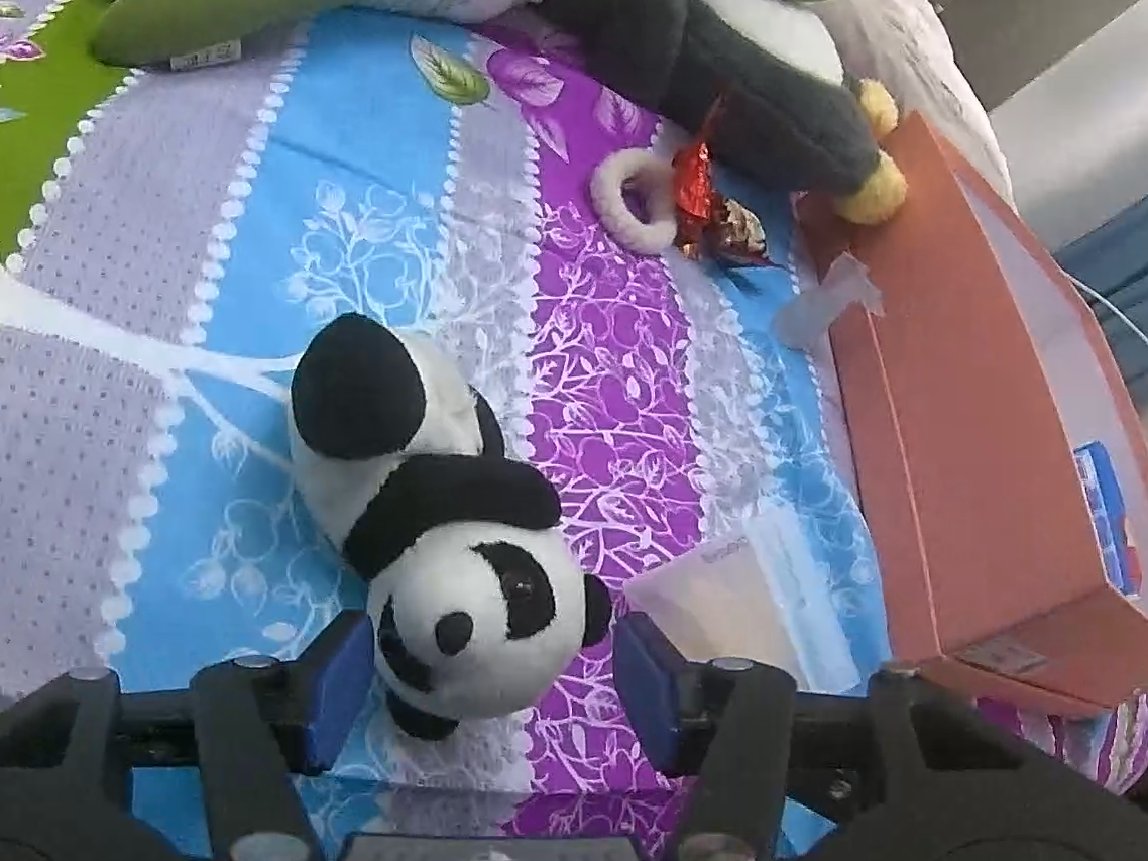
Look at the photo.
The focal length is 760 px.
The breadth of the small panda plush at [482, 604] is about 4.6 cm.
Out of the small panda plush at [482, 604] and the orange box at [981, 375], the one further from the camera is the orange box.
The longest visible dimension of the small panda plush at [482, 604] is 8.7 cm.
